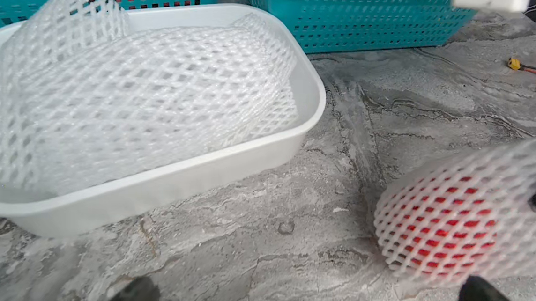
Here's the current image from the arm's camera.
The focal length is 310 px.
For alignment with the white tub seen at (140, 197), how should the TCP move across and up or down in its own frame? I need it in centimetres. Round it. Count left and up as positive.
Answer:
[11, -5]
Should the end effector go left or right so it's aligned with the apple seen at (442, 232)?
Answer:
right
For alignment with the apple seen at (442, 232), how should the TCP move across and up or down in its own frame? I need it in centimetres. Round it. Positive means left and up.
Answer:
[-8, -5]
